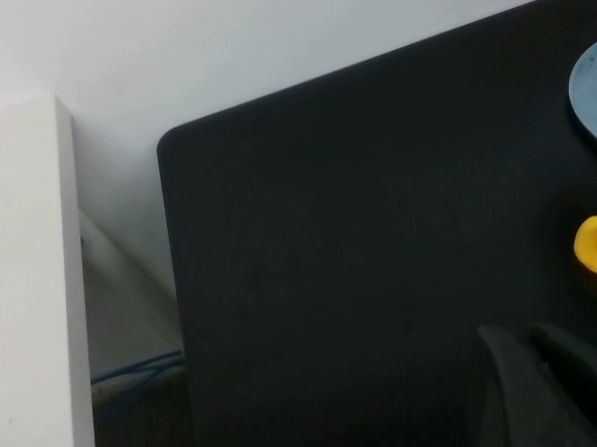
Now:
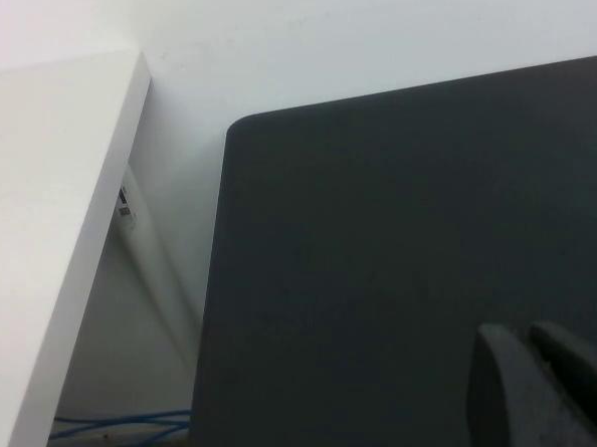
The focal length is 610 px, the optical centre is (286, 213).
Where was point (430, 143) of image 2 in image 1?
[350, 140]
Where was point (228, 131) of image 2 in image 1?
[158, 146]
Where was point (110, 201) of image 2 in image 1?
[79, 280]
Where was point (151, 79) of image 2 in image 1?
[71, 116]
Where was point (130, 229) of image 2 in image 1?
[88, 250]
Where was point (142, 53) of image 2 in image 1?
[57, 97]
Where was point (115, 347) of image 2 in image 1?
[94, 328]
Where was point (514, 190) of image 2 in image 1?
[428, 186]
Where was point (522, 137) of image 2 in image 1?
[428, 124]
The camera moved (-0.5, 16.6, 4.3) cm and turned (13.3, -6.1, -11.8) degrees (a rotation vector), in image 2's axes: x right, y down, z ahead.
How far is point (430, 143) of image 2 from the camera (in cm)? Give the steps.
In image 1: (350, 140)
Lens distortion: small
Corrected for the turn = (350, 140) rotated by (-13.3, 6.1, 11.8) degrees = (416, 303)
Shift in y = 303 - 143 = 160 px
Pixels from centre = 303 - 213 = 90 px
Depth = (focal length * move down - pixels from centre * move ahead) / shift = (610 * 16.6 - 90 * 4.3) / 160 = (10126 - 387) / 160 = 9739 / 160 = 60.9 cm
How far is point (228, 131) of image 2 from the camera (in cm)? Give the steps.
In image 1: (158, 146)
Lens distortion: small
Corrected for the turn = (158, 146) rotated by (-13.3, 6.1, 11.8) degrees = (226, 270)
Shift in y = 270 - 131 = 139 px
Pixels from centre = 270 - 213 = 57 px
Depth = (focal length * move down - pixels from centre * move ahead) / shift = (610 * 16.6 - 57 * 4.3) / 139 = (10126 - 245.1) / 139 = 9880.9 / 139 = 71.1 cm
